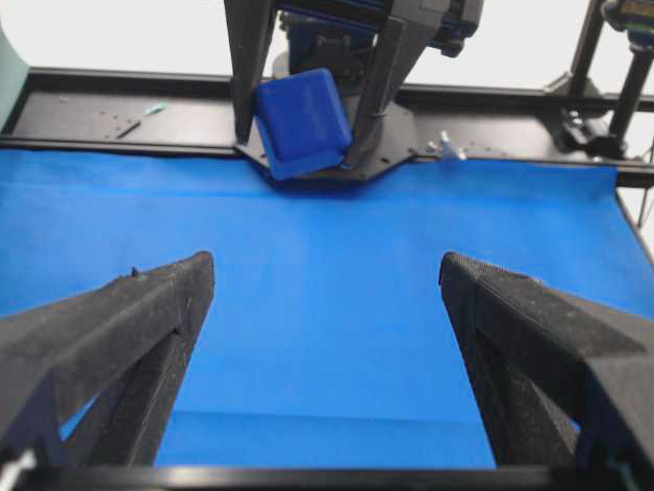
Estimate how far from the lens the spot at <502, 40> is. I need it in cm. 101.8 centimeters
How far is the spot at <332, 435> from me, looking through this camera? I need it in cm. 48.9 centimeters
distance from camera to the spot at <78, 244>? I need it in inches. 24.8 inches
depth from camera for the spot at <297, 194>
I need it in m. 0.695 meters
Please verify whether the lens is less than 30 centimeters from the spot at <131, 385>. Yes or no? yes
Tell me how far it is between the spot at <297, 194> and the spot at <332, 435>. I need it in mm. 285 millimeters
